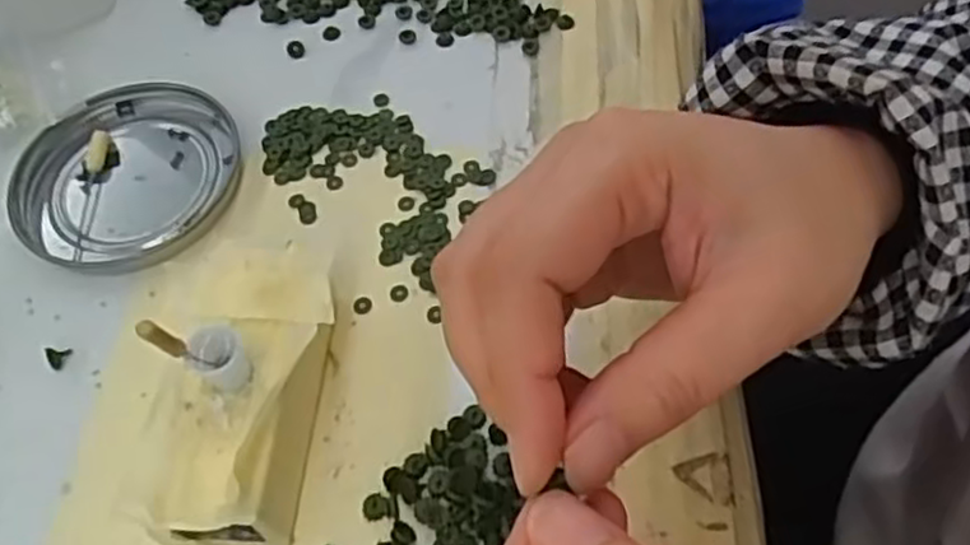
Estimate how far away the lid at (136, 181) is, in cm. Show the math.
Edges: (9, 178), (240, 178)
Physical size ≈ 8.4 cm
Apparent size = 240 - 9 = 231 px
Focal length ≈ 870 px
Distance from the camera = focal length × physical size / apparent size = 870 × 8.4 / 231 = 31.6 cm
